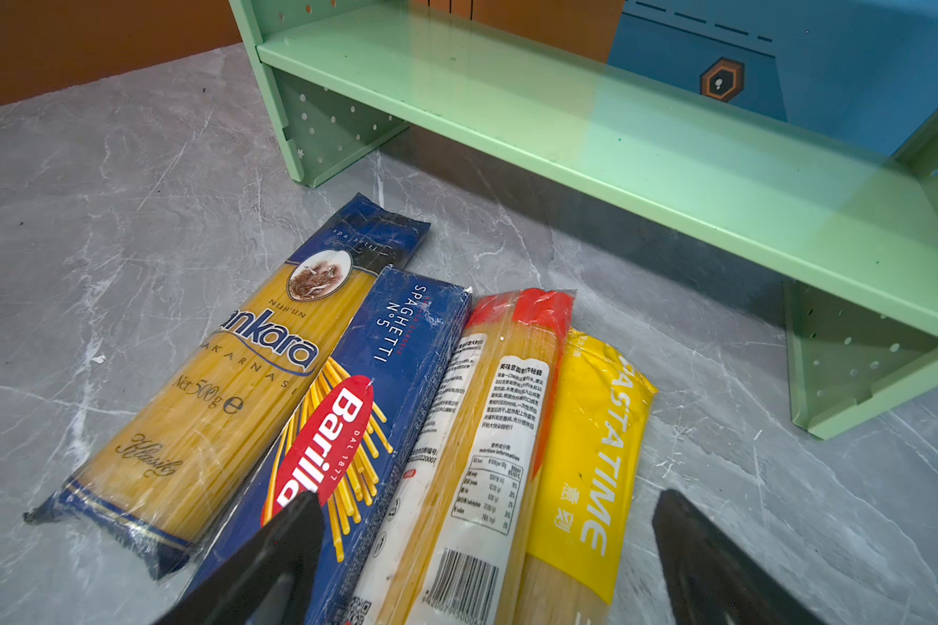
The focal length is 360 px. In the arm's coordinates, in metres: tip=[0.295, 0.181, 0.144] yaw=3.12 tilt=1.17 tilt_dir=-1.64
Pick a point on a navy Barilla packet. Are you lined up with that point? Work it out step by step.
Navy Barilla packet: at (393, 371)
Where the gripper would land if lowered straight down: (469, 554)
Error right in the picture ≈ -0.049 m
Error up in the picture ≈ 0.092 m
Picture right, in the arm's axes = (cos(yaw), sin(yaw)) = (cos(3.12), sin(3.12)) = (-1.000, 0.022)
Picture up, in the arm's axes = (-sin(yaw), cos(yaw)) = (-0.022, -1.000)
Move = error right · picture right + error up · picture up = -0.049 · (-1.000, 0.022) + 0.092 · (-0.022, -1.000) = (0.047, -0.093) m
New position = tip + move = (0.295, 0.181) + (0.047, -0.093) = (0.342, 0.088) m
Distance to move = √(0.047² + (-0.093)²) = 0.104 m
Lined up (within 0.02 m)? 0.104 ≥ 0.02, so no
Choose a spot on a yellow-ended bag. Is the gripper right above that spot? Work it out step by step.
Yellow-ended bag: at (591, 447)
Where the gripper would land if lowered straight down: (469, 554)
Error right in the picture ≈ 0.072 m
Error up in the picture ≈ 0.053 m
Picture right, in the arm's axes = (cos(yaw), sin(yaw)) = (cos(3.12), sin(3.12)) = (-1.000, 0.022)
Picture up, in the arm's axes = (-sin(yaw), cos(yaw)) = (-0.022, -1.000)
Move = error right · picture right + error up · picture up = 0.072 · (-1.000, 0.022) + 0.053 · (-0.022, -1.000) = (-0.073, -0.051) m
New position = tip + move = (0.295, 0.181) + (-0.073, -0.051) = (0.222, 0.130) m
Distance to move = √((-0.073)² + (-0.051)²) = 0.089 m
Lined up (within 0.02 m)? 0.089 ≥ 0.02, so no
